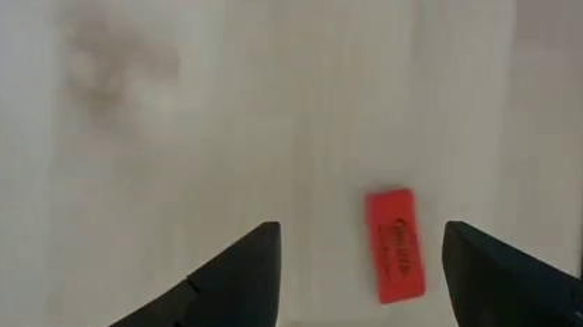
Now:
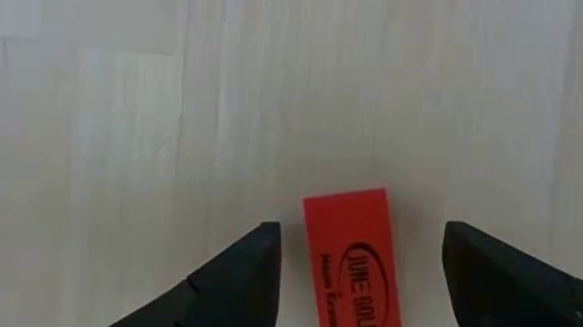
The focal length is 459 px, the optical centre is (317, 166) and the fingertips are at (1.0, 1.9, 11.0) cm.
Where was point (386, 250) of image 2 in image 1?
[412, 222]
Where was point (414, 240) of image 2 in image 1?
[427, 216]
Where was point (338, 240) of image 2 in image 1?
[386, 216]
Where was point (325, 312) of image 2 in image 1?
[380, 258]
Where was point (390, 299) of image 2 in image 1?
[416, 250]
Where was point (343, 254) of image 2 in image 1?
[390, 224]
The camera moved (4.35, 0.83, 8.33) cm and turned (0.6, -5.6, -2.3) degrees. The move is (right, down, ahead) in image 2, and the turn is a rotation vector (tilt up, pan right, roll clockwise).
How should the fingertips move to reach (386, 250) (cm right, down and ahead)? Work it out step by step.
Match in image 1: (412, 222)
Lens distortion: small
Without the rotation = (412, 222) rotated by (-0.6, 5.6, 2.3) degrees = (458, 233)
Shift in x = 458 - 386 = 72 px
Pixels from centre = 458 - 317 = 141 px
Depth = (focal length * move right - pixels from centre * move ahead) / shift = (459 * 4.35 - 141 * 8.33) / 72 = (1996.65 - 1174.53) / 72 = 822.12 / 72 = 11.4 cm
Right of the camera = (x - centre x) * depth / focal length = (386 - 317) * 11.4 / 459 = 1.7 cm
Down from the camera = (y - centre y) * depth / focal length = (250 - 166) * 11.4 / 459 = 2.1 cm
From the fingertips = (right, down, depth) - fingertips = (1.7, 2.1, 11.4) - (1.0, 1.9, 11.0) = (0.7, 0.2, 0.4) cm
Between the fingers? yes
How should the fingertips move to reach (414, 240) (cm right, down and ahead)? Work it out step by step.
Match in image 1: (427, 216)
Lens distortion: small
Without the rotation = (427, 216) rotated by (-0.6, 5.6, 2.3) degrees = (474, 228)
Shift in x = 474 - 414 = 60 px
Pixels from centre = 474 - 317 = 157 px
Depth = (focal length * move right - pixels from centre * move ahead) / shift = (459 * 4.35 - 157 * 8.33) / 60 = (1996.65 - 1307.81) / 60 = 688.84 / 60 = 11.5 cm
Right of the camera = (x - centre x) * depth / focal length = (414 - 317) * 11.5 / 459 = 2.4 cm
Down from the camera = (y - centre y) * depth / focal length = (240 - 166) * 11.5 / 459 = 1.9 cm
From the fingertips = (right, down, depth) - fingertips = (2.4, 1.9, 11.5) - (1.0, 1.9, 11.0) = (1.4, 0.0, 0.5) cm
Between the fingers? maybe
